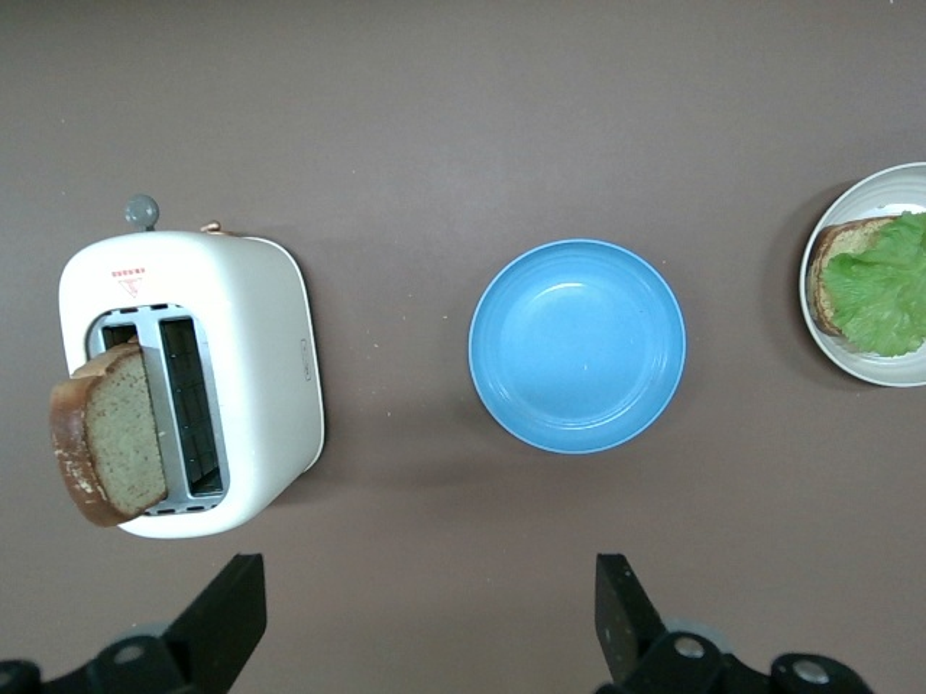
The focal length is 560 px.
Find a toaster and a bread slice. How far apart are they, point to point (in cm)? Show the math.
Toaster: at (210, 300), depth ≈ 38.4 cm
Bread slice: at (104, 430), depth ≈ 34.2 cm
Offset across the image ≈ 9.6 cm
Depth offset = 38.4 − 34.2 = 4.2 cm
Straight-line distance = √(offset across the image² + depth offset²) = √(9.6² + 4.2²) = 10.5 cm
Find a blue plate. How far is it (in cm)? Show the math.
Pixel: (576, 331)
Opposite edges: (500, 423), (653, 271)
Apparent size = √((653 − 500)² + (423 − 271)²) = 216 px
Actual size ≈ 19.8 cm
Depth = focal length × actual size / apparent size = 560 × 19.8 / 216 = 51.3 cm
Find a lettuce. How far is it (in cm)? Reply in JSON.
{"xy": [876, 285], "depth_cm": 49.2}
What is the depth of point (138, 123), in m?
0.53
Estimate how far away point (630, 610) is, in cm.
11.8
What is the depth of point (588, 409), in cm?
53.9
